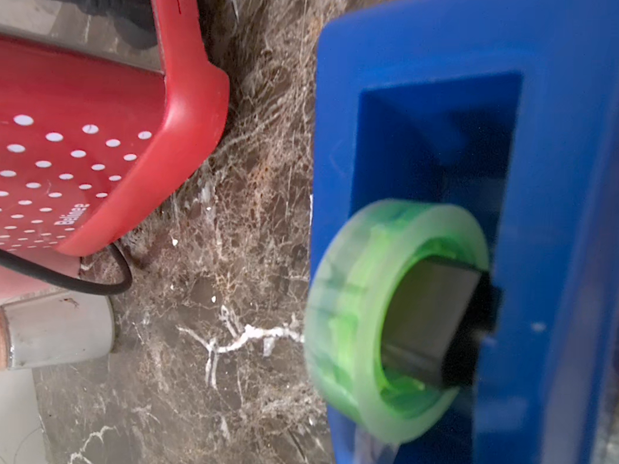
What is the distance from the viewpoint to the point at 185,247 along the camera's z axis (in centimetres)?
26.8

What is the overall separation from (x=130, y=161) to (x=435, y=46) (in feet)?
0.627

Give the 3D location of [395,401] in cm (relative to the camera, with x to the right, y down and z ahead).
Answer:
(1.6, 3.0, 7.2)

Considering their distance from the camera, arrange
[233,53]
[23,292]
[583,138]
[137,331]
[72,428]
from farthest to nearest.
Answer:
[72,428], [23,292], [137,331], [233,53], [583,138]

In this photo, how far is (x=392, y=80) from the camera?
0.075 m

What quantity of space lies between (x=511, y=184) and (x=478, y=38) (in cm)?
2.2

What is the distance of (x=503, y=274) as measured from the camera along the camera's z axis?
61mm

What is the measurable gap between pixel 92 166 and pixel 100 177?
0.014 metres

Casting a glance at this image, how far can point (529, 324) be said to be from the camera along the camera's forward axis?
0.058 meters

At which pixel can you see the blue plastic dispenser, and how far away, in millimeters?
(588, 169), 53 millimeters

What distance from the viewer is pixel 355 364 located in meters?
0.066

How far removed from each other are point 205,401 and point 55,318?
0.172 metres

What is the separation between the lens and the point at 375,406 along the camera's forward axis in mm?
69

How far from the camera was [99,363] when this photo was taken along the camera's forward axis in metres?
0.407

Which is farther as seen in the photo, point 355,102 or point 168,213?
point 168,213

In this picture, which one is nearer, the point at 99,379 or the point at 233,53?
the point at 233,53

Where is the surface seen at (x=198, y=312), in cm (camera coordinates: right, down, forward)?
(-7.2, 5.0, 25.9)

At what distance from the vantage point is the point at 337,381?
7.0cm
